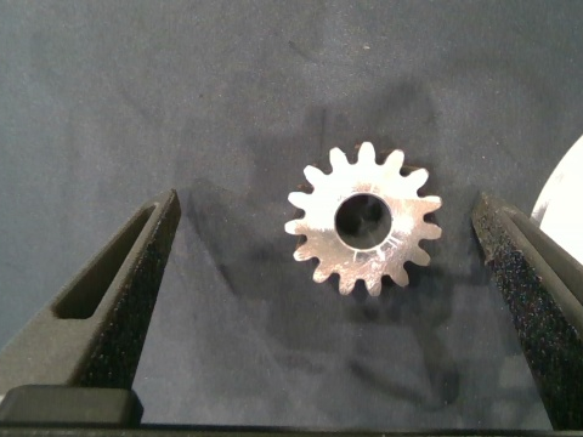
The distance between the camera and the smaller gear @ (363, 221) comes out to 127 millimetres.
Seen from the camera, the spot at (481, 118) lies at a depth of 123 millimetres.
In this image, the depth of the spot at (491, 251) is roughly 112 millimetres.
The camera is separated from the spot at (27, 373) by 66 millimetres.
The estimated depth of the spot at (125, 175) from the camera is 135 millimetres.
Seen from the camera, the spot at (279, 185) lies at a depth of 131 millimetres.
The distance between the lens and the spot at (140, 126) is 132 millimetres.
